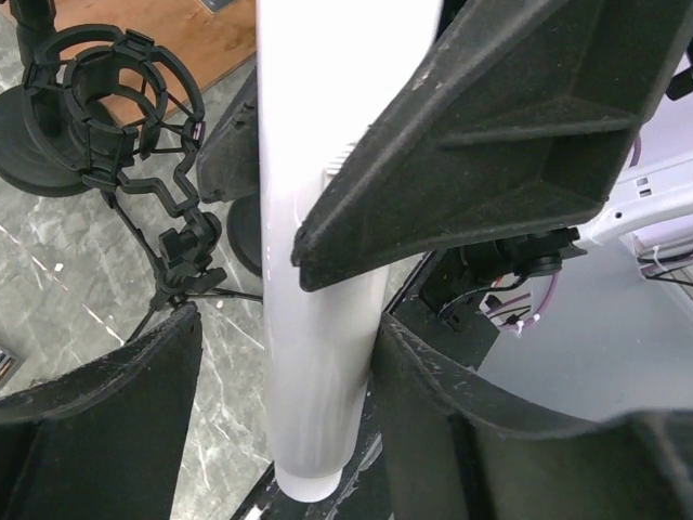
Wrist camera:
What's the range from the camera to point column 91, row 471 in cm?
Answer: 6.9
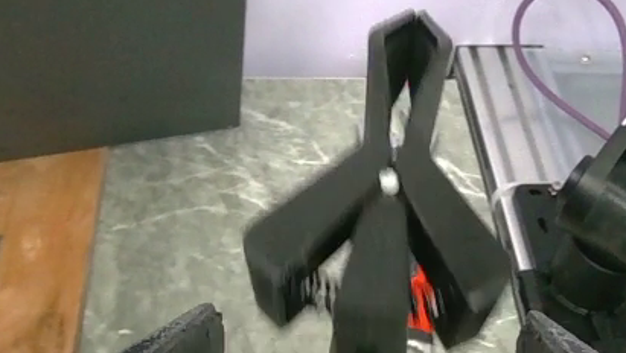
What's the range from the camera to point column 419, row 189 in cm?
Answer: 12.7
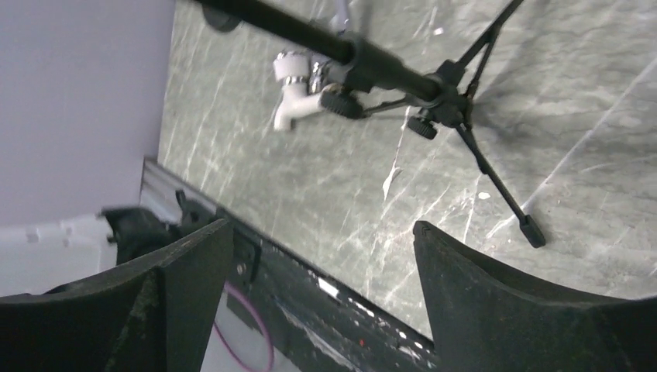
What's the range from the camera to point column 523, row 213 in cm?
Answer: 23.2
